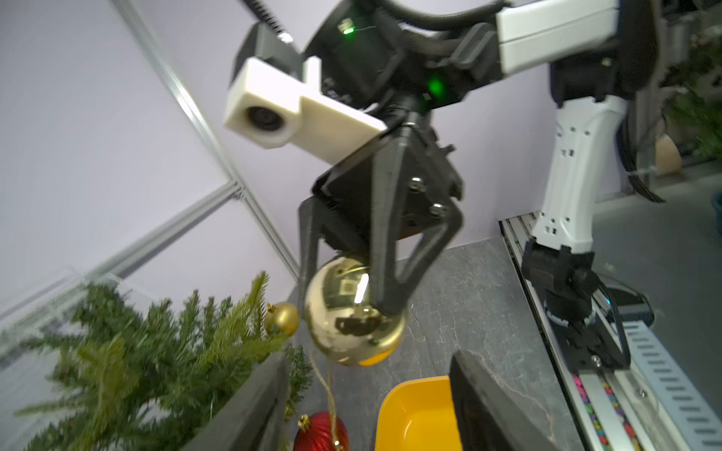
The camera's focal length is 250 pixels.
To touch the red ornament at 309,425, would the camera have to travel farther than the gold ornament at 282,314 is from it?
no
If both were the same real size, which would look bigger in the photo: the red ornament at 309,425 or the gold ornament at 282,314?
the red ornament
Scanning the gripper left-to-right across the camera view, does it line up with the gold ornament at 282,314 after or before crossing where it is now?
before
